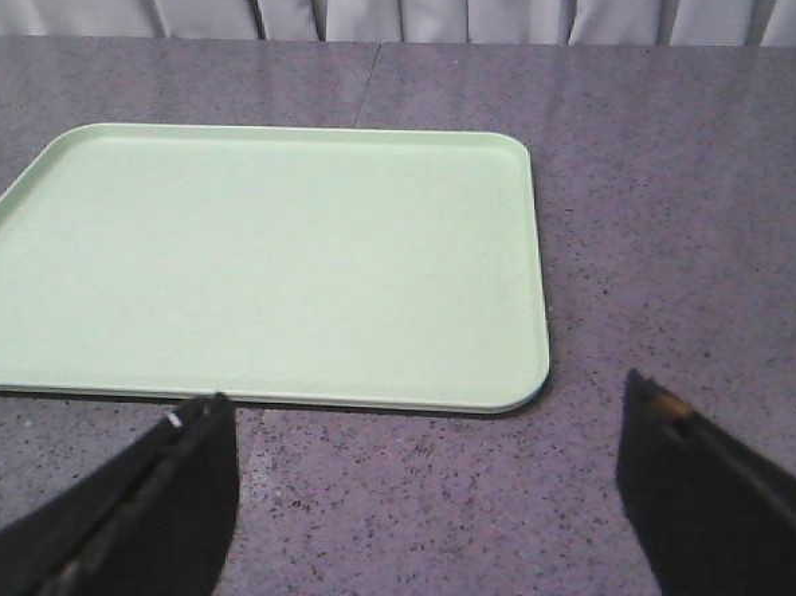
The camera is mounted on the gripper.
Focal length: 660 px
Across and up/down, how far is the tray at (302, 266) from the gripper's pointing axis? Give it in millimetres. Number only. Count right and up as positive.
(-74, -82)
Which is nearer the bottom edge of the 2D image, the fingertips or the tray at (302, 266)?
the fingertips
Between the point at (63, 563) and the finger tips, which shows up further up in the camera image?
the finger tips
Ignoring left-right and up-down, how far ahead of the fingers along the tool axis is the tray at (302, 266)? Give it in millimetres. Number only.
294
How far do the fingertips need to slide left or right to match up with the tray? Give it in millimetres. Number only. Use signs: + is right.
-74
